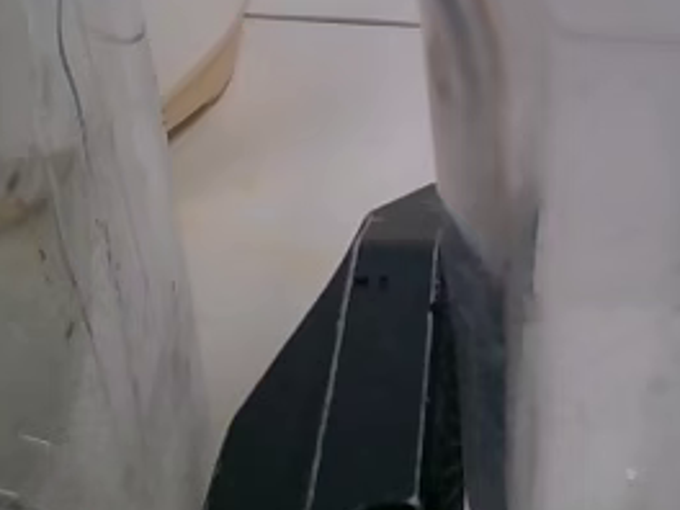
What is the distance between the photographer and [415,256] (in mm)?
73

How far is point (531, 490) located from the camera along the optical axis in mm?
75

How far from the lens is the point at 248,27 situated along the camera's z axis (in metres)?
0.301

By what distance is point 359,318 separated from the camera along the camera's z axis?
2.75 inches

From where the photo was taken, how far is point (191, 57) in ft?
0.890

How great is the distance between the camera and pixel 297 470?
63 mm

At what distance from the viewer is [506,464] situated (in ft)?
0.244

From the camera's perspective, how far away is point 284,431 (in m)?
0.065

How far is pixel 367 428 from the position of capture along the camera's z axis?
0.210 ft
